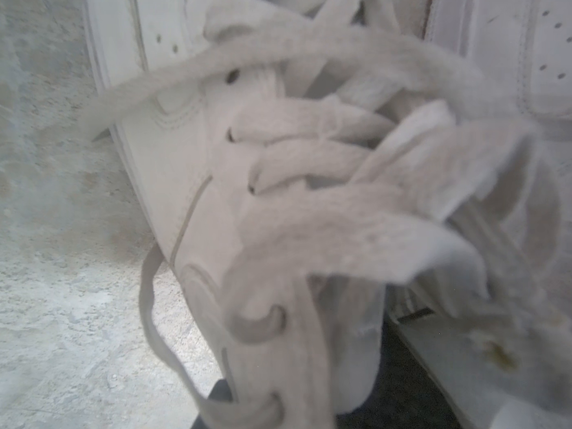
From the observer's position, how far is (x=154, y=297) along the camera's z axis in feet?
0.418

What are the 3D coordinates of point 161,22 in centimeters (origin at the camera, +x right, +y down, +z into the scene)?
(-3.4, -4.9, 7.5)

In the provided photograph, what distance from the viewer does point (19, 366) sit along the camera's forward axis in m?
0.110

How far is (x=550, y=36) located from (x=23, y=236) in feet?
0.736

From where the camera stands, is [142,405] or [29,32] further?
[142,405]

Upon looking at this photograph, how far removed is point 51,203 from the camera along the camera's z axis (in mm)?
107

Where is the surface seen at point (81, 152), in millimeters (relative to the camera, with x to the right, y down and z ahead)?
(-86, -24, 109)

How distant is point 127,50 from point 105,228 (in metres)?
0.072

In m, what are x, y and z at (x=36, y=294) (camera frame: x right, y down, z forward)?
(-0.110, 0.033, 0.109)

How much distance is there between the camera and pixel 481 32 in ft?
0.441

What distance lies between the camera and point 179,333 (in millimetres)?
134

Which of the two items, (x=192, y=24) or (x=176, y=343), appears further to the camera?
(x=176, y=343)

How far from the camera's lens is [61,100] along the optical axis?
4.13 inches

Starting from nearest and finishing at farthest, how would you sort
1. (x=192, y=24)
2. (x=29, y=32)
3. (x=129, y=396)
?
(x=192, y=24), (x=29, y=32), (x=129, y=396)

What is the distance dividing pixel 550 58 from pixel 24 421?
0.270m

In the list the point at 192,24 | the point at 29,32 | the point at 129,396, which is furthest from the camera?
the point at 129,396

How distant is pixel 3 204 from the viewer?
101 millimetres

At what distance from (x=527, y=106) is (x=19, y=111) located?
0.203 metres

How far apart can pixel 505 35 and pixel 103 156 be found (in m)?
0.176

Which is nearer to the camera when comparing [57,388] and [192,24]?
[192,24]

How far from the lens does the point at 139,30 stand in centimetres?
7.7

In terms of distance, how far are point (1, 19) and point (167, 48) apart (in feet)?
0.256

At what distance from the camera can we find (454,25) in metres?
0.144
